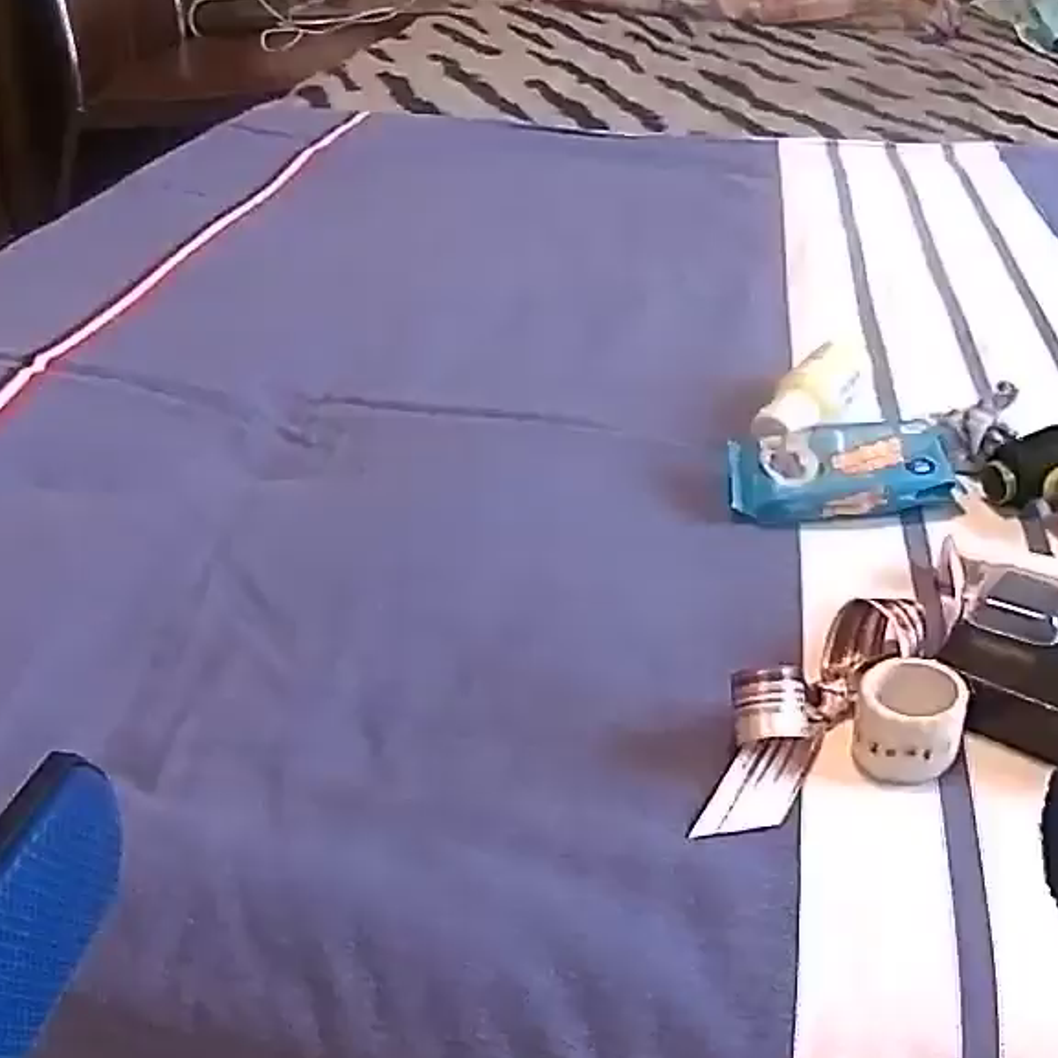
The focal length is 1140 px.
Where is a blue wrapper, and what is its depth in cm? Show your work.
Location: (827, 472)
Edges: (729, 485), (961, 459)
Span in the image = sqrt((961 - 729)^2 + (485 - 459)^2) = 233 px
Real span: about 10.0 cm
Distance = focal length * real span / span in the image = 1140 * 10.0 / 233 = 48.9 cm
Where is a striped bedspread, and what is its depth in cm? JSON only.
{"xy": [888, 90], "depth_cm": 120.4}
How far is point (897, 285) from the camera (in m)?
0.689
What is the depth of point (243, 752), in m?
0.338
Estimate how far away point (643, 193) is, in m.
0.826
